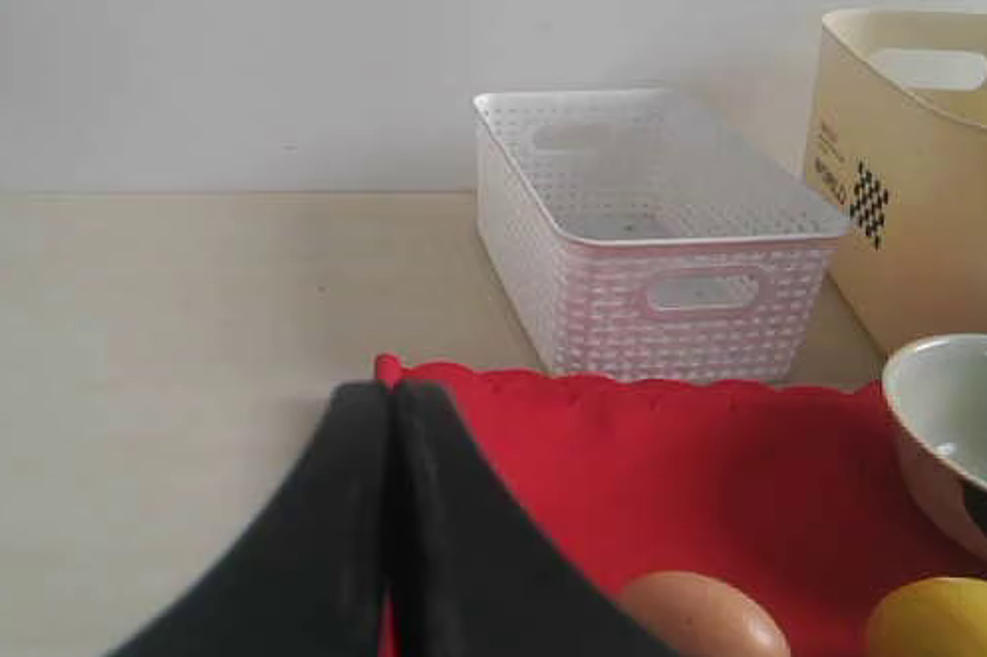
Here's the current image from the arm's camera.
> Tell me the sideways offset of the brown egg relative to the end effector.
A: 9.5 centimetres left
B: 9.5 centimetres right
B: 9.5 centimetres right
> Work out how far the brown egg is from the camera's viewpoint.
A: 30.3 centimetres
B: 48.0 centimetres
C: 120.2 centimetres
D: 76.0 centimetres
A: 30.3 centimetres
> What is the lateral distance, with direction, from the gripper tips to the lemon?
A: 16.7 centimetres right
B: 16.7 centimetres left
A: 16.7 centimetres right
> Forward distance along the gripper's pointing direction, fingertips to the lemon?
A: 13.2 centimetres
B: 6.7 centimetres
C: 9.4 centimetres
A: 13.2 centimetres
> Need the vertical delta between the gripper's pointing axis and the lemon in gripper coordinates.
A: 16.0 centimetres up
B: 16.0 centimetres down
B: 16.0 centimetres down
